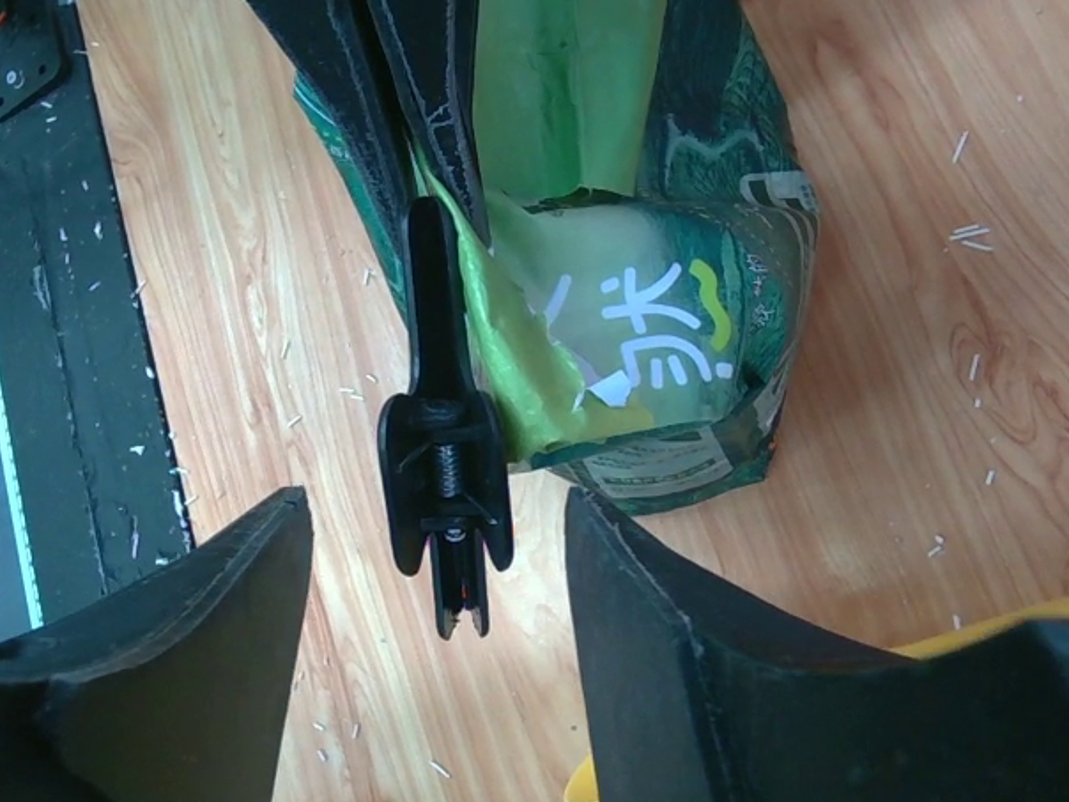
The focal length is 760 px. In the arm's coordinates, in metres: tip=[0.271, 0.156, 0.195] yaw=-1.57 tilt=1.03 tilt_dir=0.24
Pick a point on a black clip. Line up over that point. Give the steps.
Black clip: pixel (446, 494)
Where the gripper would land: (406, 512)
Offset right in the image ≈ 0.010 m
Offset up in the image ≈ 0.003 m
Image right, in the arm's axes = (cos(yaw), sin(yaw)) = (cos(-1.57), sin(-1.57)) = (0.001, -1.000)
Image up, in the arm's axes = (-sin(yaw), cos(yaw)) = (1.000, 0.001)
Move = offset right × image right + offset up × image up = 0.010 × (0.001, -1.000) + 0.003 × (1.000, 0.001) = (0.003, -0.010) m
Target = tip + move = (0.271, 0.156) + (0.003, -0.010) = (0.274, 0.146) m
Length of the move = √(0.003² + (-0.010)²) = 0.010 m
Lined up to begin with (within 0.02 m)? 0.010 < 0.02, so yes
